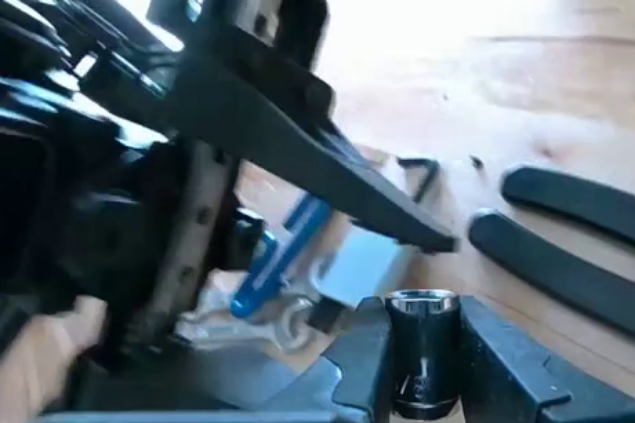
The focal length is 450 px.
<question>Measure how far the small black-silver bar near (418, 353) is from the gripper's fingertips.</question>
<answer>The small black-silver bar near (418, 353) is located 1.8 cm from the end effector's fingertips.</answer>
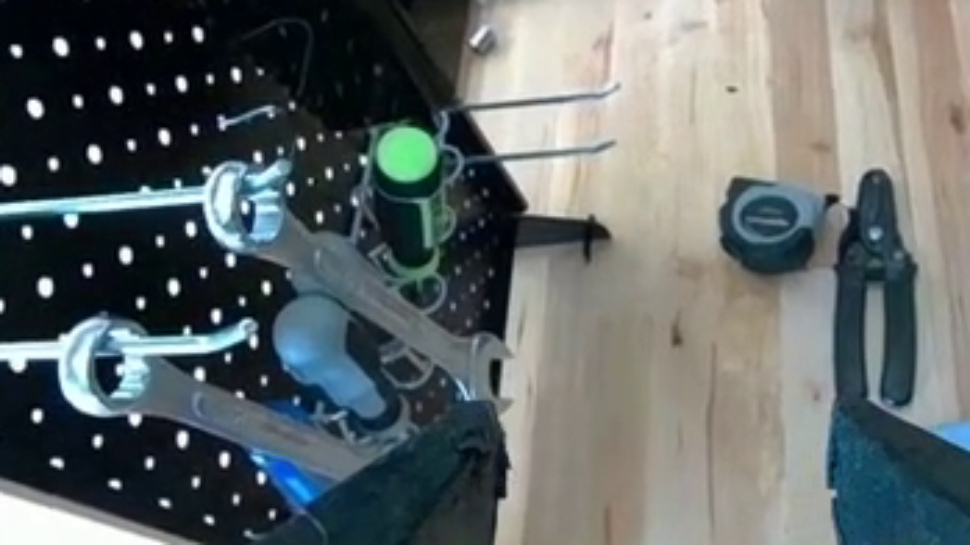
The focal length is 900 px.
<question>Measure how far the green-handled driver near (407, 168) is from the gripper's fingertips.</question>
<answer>The green-handled driver near (407, 168) is located 23.1 cm from the end effector's fingertips.</answer>
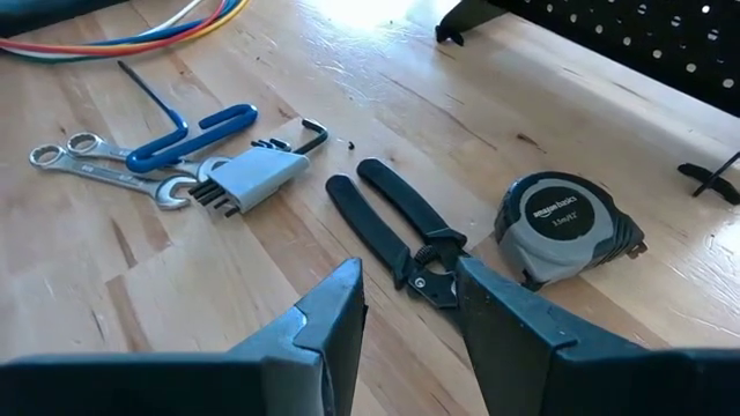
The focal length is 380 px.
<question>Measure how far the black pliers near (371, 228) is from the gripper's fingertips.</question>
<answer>The black pliers near (371, 228) is located 12.4 cm from the end effector's fingertips.</answer>
